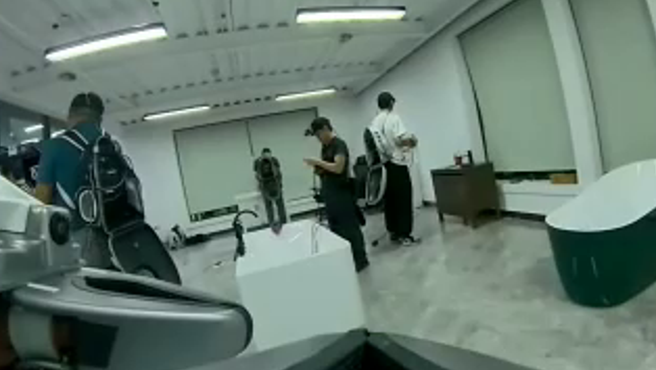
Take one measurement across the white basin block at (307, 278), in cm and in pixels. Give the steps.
Physical size ≈ 71.3 cm
Edge pixels: (238, 295), (352, 268)
Size in pixels = √((352 - 238)² + (295 - 268)²) = 117 px
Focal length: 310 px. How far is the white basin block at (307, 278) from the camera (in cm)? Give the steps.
Distance from the camera = focal length × physical size / size in pixels = 310 × 71.3 / 117 = 188.9 cm
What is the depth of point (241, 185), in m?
5.344
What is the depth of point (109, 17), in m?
2.293
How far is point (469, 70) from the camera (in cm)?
410.6
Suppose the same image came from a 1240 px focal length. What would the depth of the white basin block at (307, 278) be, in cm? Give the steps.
Distance from the camera = focal length × physical size / size in pixels = 1240 × 71.3 / 117 = 755.7 cm
